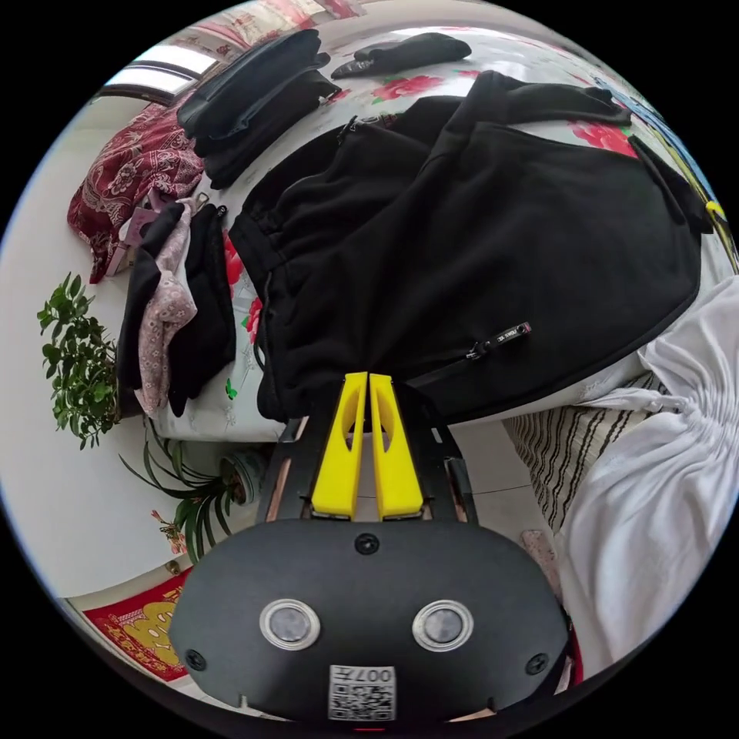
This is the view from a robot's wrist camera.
distance from camera to the point at (459, 369) in cm? Just the number.
17.3

Which one is farther, camera-wise: the point at (473, 326) or the point at (202, 269)?
point at (202, 269)

Which is farther away in this picture, the point at (521, 504) or the point at (246, 399)?
point at (521, 504)

I'm wondering how far the point at (537, 523) is from the point at (246, 399). Measure in cm. Just the number.
135.0

Which is nearer in depth, the point at (544, 349) or the point at (537, 523)?
point at (544, 349)

Give me the direct distance from the point at (544, 349) to the point at (459, 369). Measure in cm. Just the number.
7.6

